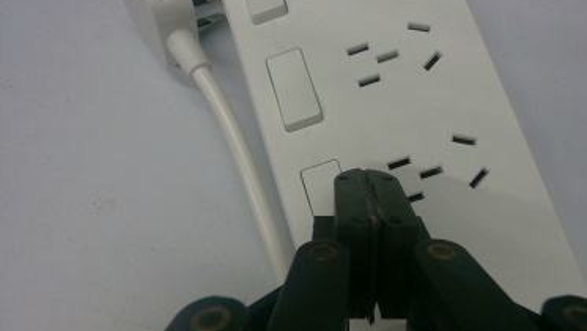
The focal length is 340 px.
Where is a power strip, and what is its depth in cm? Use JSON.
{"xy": [378, 93], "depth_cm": 11.9}
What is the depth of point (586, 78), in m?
0.138
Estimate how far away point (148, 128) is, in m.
0.153
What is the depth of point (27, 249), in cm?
15.0
